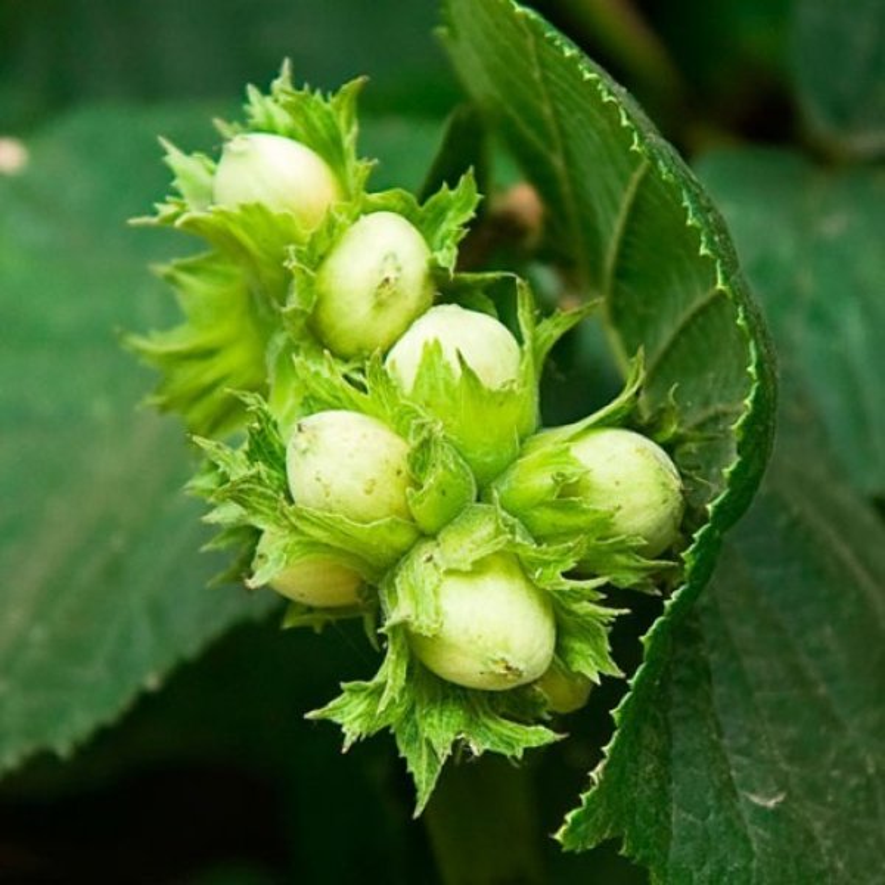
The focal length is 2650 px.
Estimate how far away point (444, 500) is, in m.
0.33
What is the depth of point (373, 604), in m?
0.34
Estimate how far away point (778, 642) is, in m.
0.39
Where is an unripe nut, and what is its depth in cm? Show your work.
Pixel: (490, 627)
Edge pixels: (443, 677), (531, 583)
Size in pixels = √((531 - 443)² + (677 - 583)²) = 129 px
Actual size ≈ 1.6 cm
Distance from the camera = focal length · actual size / size in pixels = 2650 · 1.6 / 129 = 32.9 cm
